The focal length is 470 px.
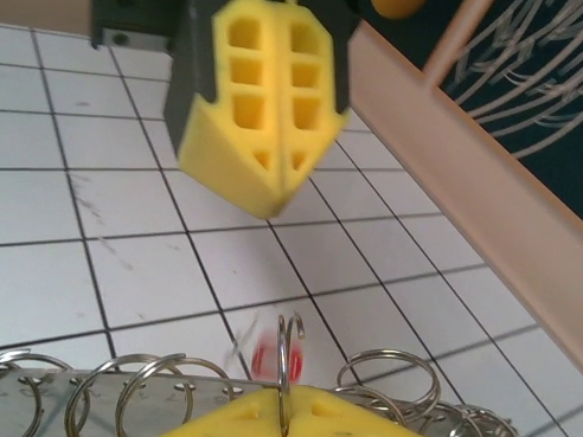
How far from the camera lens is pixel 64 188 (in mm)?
454

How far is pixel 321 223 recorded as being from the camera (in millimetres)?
571

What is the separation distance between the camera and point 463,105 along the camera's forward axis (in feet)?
2.349

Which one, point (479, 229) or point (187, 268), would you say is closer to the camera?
point (187, 268)

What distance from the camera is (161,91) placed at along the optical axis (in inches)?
25.77

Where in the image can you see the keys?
[288,365]

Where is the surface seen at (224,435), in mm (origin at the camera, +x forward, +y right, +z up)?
(70, -10, -33)

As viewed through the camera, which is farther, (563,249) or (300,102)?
(563,249)

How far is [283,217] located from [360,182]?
0.563ft

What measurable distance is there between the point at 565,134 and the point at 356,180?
10.51 inches

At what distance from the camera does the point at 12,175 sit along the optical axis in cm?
44.1

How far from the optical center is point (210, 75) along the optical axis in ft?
0.444

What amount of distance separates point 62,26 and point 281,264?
1.676ft

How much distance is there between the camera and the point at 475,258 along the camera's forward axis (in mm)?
641

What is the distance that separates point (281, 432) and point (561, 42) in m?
0.678

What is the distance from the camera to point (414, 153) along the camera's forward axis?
79.3cm

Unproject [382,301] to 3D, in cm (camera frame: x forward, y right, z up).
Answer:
(50.8, 9.8, -9.0)
